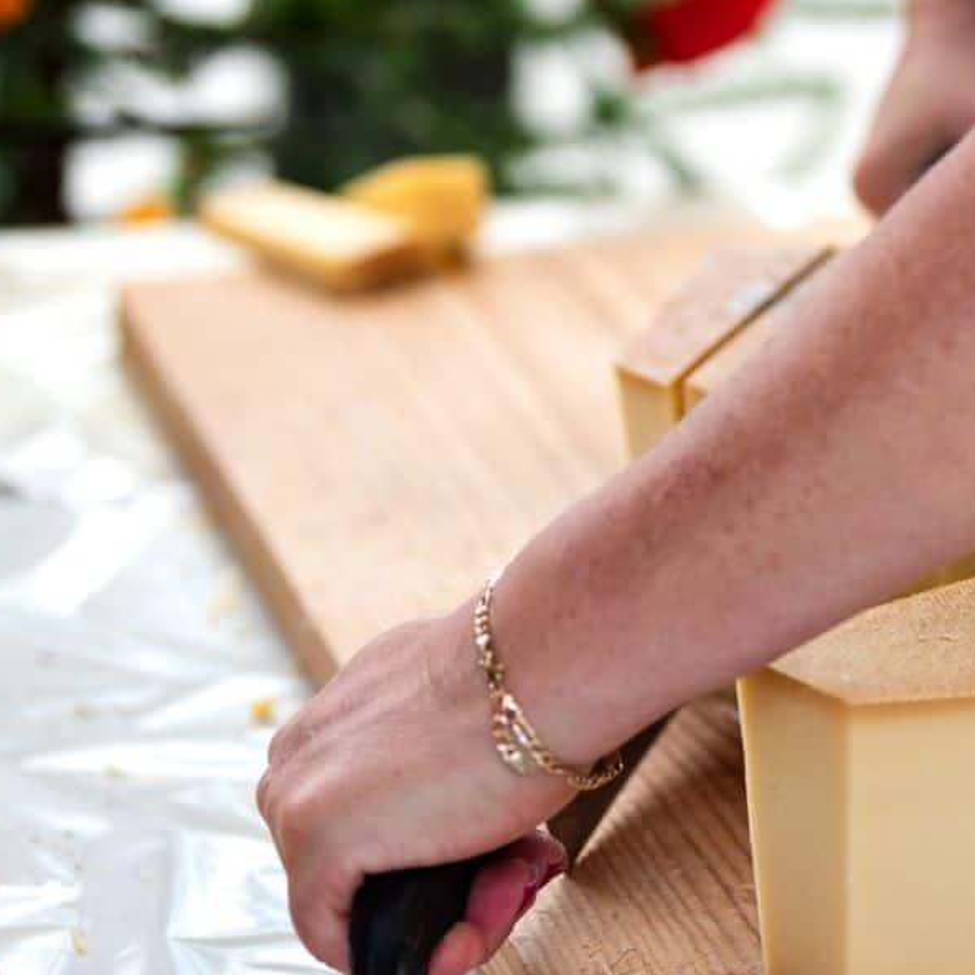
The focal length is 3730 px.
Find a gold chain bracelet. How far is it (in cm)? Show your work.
Position in the image: (517, 720)
Endpoints: (471, 611), (576, 789)
Apparent span = sqrt((576 - 471)**2 + (789 - 611)**2) = 207 px
Real span ~ 6.0 cm
Depth = focal length * real span / apparent span = 3730 * 6.0 / 207 = 108.1 cm
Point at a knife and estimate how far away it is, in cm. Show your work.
Position in the image: (442, 896)
Endpoints: (352, 967), (668, 718)
Apparent span = sqrt((668 - 352)**2 + (967 - 718)**2) = 402 px
Real span ~ 12.0 cm
Depth = focal length * real span / apparent span = 3730 * 12.0 / 402 = 111.3 cm
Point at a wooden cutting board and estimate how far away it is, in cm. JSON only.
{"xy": [668, 868], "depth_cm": 123.4}
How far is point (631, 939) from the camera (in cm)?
118.4
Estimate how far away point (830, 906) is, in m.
1.123
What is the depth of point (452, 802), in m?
1.092
